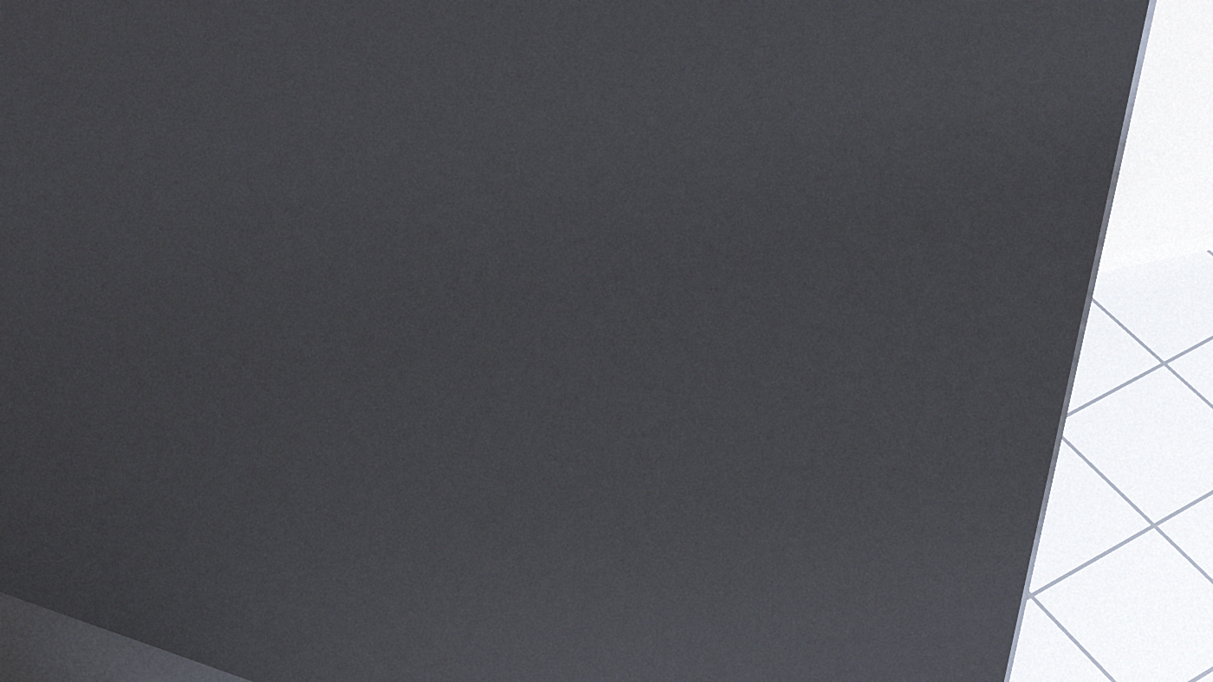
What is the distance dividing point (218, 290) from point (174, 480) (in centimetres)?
5.6

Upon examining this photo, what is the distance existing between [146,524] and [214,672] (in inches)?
5.37

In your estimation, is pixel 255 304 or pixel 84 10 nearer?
pixel 84 10

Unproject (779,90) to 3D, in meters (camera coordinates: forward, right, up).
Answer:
(0.263, 0.021, 0.030)

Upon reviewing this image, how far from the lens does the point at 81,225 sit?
33.7 centimetres

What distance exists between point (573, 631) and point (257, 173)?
9.8 cm

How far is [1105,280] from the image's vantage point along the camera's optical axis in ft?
2.037

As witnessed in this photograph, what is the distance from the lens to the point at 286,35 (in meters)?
0.290

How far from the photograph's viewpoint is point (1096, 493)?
22.35 inches

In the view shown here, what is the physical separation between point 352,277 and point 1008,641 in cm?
10.9

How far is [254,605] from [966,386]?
162mm

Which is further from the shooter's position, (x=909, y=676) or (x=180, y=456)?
(x=180, y=456)

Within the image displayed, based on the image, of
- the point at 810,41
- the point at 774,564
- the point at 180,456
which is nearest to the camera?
the point at 810,41

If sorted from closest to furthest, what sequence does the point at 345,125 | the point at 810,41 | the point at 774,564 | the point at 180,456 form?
1. the point at 810,41
2. the point at 345,125
3. the point at 774,564
4. the point at 180,456

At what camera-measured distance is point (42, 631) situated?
529 mm

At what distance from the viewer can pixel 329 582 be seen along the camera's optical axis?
0.381 m

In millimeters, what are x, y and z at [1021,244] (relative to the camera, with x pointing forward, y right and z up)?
(265, 50, 12)

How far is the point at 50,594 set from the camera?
425 millimetres

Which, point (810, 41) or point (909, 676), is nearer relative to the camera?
point (810, 41)

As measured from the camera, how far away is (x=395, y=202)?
0.305 metres

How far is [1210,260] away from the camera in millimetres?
626

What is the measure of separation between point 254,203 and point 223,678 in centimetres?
22.9

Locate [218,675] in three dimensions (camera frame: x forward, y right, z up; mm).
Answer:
(519, -92, -79)
